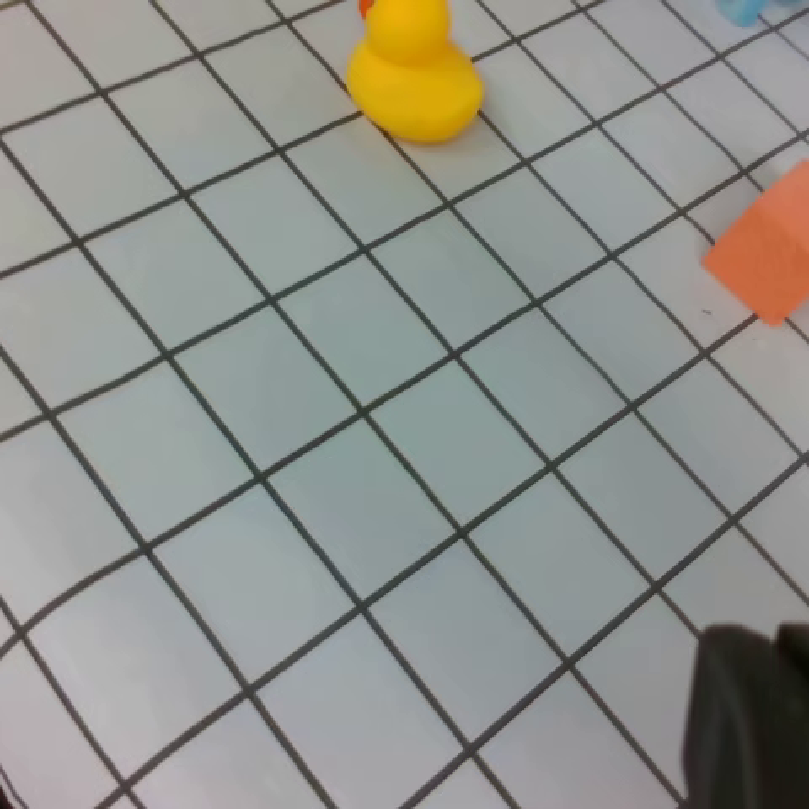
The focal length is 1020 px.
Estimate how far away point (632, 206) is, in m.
0.386
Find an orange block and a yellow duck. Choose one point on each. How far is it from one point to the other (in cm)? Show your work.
Orange block: at (804, 228), depth ≈ 35.0 cm
Yellow duck: at (418, 88), depth ≈ 35.9 cm
Difference across the image ≈ 14.0 cm
Depth difference = 35.9 - 35.0 = 0.9 cm
Straight-line distance = √(difference across the image² + depth difference²) = √(14.0² + 0.9²) = 14.0 cm
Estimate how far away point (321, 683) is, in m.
0.276
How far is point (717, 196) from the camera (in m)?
0.400
